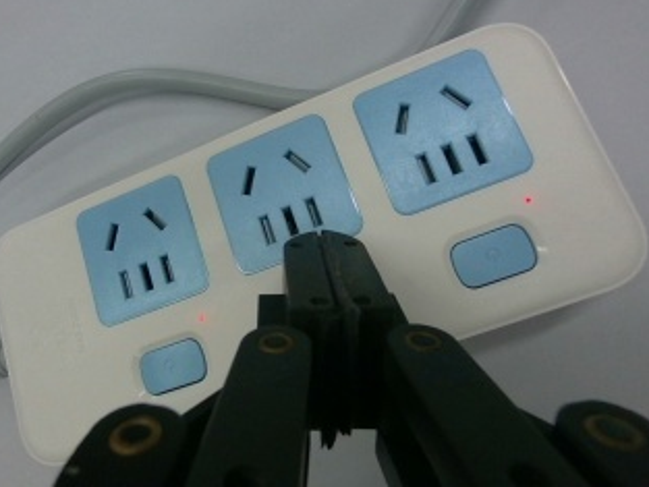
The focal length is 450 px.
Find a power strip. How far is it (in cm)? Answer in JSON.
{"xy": [440, 160], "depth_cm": 11.0}
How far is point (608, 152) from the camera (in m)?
0.130
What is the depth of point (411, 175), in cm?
11.1
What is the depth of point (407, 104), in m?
0.114
